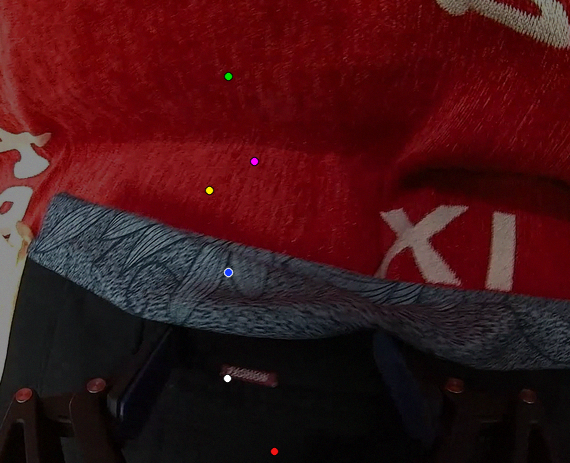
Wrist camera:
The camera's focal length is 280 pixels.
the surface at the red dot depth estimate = 92mm
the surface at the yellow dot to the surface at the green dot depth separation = 35mm
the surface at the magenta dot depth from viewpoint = 151mm
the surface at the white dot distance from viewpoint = 107mm
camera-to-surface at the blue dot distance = 115mm
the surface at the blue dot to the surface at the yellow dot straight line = 56mm
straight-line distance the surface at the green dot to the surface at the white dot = 136mm
